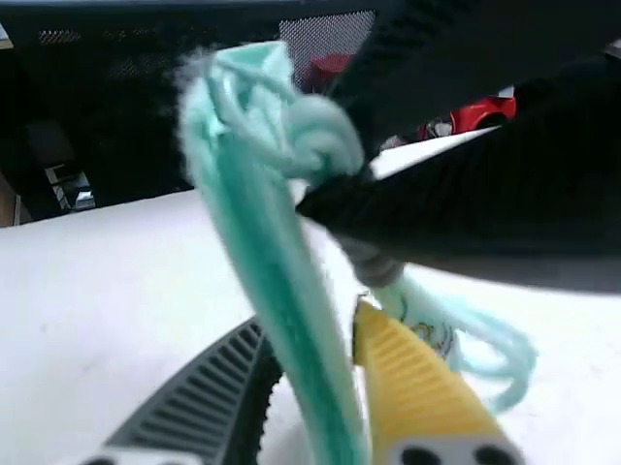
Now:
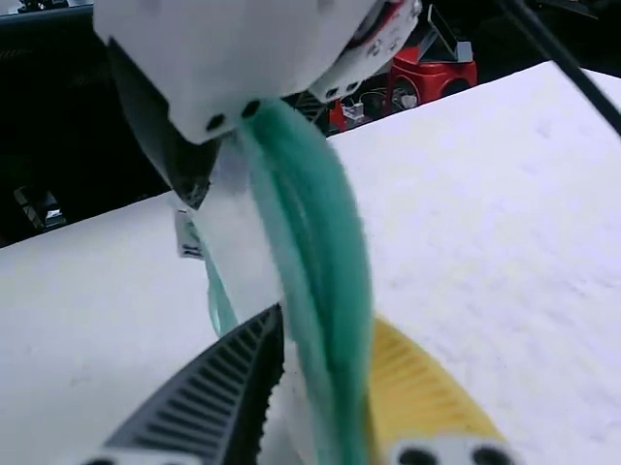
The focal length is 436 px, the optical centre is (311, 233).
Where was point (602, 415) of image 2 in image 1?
out of view
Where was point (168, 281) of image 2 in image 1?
[189, 276]
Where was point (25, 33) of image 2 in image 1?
[78, 15]
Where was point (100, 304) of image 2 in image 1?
[119, 292]
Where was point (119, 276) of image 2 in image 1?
[141, 266]
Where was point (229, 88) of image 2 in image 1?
moved
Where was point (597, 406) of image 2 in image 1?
out of view
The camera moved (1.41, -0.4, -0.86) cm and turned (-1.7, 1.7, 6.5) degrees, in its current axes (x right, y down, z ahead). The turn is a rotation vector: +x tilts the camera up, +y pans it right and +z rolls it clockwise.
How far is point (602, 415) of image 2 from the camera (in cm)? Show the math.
Same point in image 1: out of view, so can't triangulate
Estimated depth: about 27.2 cm
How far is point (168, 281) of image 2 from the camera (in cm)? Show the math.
Same point in image 1: (189, 276)
Lens distortion: small
With the camera's turn undone = (189, 276) rotated by (1.7, -1.7, -6.5) degrees = (180, 278)
Parallax in x = 180 - 168 = 12 px
Pixels from centre = 180 - 311 = -131 px
Depth = (focal length * move right - pixels from centre * move ahead) / parallax = (436 * 1.41 - (-131) * (-0.86)) / 12 = (614.76 - 112.66) / 12 = 502.1 / 12 = 41.8 cm
